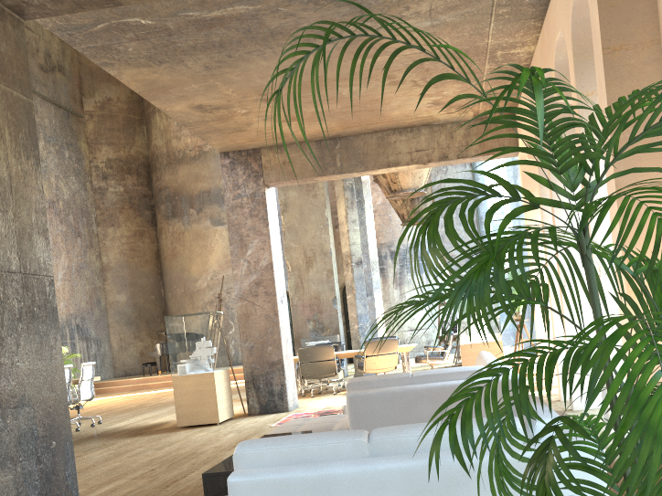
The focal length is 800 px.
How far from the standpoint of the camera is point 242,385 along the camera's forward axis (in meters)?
19.6

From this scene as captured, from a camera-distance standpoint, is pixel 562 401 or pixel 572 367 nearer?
pixel 572 367

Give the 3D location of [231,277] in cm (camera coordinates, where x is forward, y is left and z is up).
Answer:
(2570, 313, -95)

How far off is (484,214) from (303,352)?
12861 mm

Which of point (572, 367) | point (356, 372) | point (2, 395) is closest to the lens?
point (572, 367)

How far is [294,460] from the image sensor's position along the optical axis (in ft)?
9.68

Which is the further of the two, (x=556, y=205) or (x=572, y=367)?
(x=556, y=205)

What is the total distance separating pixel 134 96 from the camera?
92.7 ft

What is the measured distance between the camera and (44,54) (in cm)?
2497

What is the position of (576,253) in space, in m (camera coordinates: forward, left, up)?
(8.36, -2.57, -0.06)

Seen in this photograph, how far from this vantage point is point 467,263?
1.87 metres

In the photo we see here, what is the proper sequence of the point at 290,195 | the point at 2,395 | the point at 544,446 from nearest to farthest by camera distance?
the point at 544,446
the point at 2,395
the point at 290,195

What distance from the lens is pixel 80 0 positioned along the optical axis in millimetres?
5170

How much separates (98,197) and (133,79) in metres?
19.2

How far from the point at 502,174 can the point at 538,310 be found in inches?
1560

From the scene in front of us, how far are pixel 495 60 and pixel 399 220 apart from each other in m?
16.1

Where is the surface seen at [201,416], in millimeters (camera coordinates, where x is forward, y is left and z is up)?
(10785, 1755, -2290)

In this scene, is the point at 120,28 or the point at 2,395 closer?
the point at 2,395

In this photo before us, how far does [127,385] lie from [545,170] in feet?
55.5

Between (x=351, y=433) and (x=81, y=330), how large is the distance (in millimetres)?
22871

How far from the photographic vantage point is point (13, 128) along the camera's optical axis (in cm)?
503

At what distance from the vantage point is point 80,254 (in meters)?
25.2

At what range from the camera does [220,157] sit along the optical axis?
12007 mm
